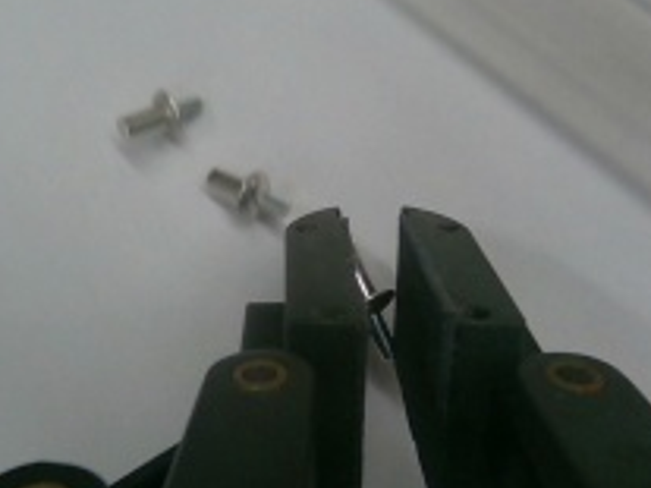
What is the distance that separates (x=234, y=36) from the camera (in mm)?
138

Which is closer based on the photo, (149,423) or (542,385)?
(542,385)

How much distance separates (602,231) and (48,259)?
0.327 ft

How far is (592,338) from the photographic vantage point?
0.115 m

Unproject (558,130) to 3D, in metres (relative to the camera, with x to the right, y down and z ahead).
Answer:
(0.043, -0.021, 0.127)

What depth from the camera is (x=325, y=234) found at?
95 millimetres

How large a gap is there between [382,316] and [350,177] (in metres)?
0.036

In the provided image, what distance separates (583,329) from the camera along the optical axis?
0.379ft

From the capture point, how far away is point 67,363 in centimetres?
11.8

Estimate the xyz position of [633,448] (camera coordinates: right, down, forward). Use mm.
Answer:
(27, 18, 61)

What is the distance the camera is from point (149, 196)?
0.128 m

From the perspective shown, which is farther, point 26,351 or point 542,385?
point 26,351

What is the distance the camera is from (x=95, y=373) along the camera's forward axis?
0.386ft

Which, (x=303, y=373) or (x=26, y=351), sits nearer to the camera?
(x=303, y=373)

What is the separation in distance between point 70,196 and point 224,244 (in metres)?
0.032

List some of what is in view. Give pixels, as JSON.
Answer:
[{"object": "small screw", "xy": [366, 291]}]

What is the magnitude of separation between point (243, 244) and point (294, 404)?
0.059 meters

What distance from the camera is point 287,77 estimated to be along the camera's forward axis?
134mm
